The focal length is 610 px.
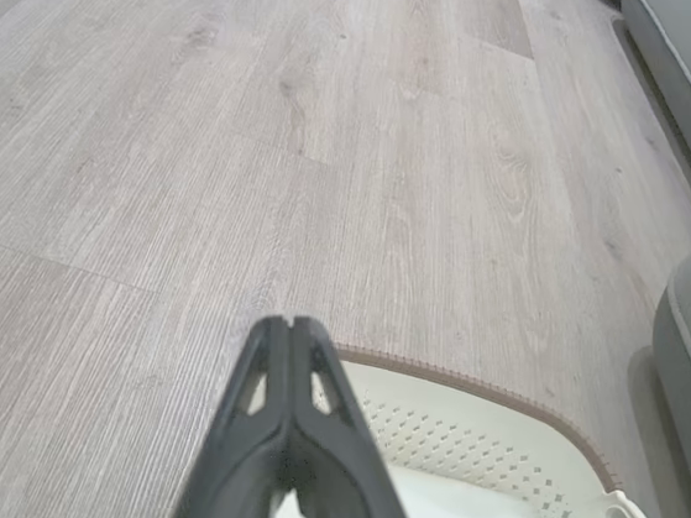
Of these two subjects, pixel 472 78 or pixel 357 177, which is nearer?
pixel 357 177

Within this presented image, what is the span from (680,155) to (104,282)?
46.90 inches

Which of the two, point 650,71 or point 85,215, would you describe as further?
point 650,71

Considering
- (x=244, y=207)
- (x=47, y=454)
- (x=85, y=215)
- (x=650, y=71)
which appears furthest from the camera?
(x=650, y=71)

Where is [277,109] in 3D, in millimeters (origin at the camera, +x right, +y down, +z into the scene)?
(-108, -233, 932)

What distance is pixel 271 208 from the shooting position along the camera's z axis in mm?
782

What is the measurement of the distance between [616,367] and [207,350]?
0.52 meters

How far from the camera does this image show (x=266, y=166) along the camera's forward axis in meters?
0.83

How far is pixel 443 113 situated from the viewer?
3.597ft

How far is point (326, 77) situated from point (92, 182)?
0.49m

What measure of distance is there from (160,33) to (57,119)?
11.39 inches

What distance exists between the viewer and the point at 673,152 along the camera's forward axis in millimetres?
1295

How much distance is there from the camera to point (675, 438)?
739mm

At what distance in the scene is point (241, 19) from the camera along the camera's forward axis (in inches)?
42.90

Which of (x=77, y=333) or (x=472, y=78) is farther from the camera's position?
(x=472, y=78)

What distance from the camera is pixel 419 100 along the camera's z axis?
1.10 metres

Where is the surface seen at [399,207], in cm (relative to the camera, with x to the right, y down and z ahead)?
(7.5, -7.5, 87.1)

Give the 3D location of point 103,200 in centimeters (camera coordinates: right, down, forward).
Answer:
(-28.8, -6.9, 69.7)

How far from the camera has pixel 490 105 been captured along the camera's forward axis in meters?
1.17

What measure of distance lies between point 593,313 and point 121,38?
0.82m

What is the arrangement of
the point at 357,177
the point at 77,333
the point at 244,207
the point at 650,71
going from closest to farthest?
1. the point at 77,333
2. the point at 244,207
3. the point at 357,177
4. the point at 650,71

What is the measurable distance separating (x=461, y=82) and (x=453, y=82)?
0.071 feet

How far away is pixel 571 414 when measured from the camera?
2.342 ft
